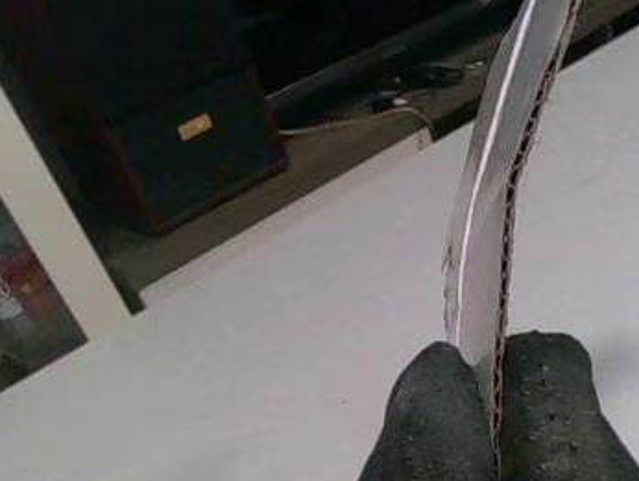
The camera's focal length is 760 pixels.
> How far off is the spot at 460,346 from whoever took this picture?
Approximately 3.6 inches.
> Depth estimate for the spot at 45,213, please.
Approximately 34.8 inches.
> which of the spot at 218,111 and the spot at 375,465 does the camera see from farther away
The spot at 218,111.
> If I'm looking through this camera, how far away is the spot at 15,158?
Approximately 34.4 inches.
> How far off is the spot at 246,394 from whoever took this picture?
Approximately 15.3 inches.
> Let me know the depth of the spot at 24,202.
Approximately 34.6 inches.
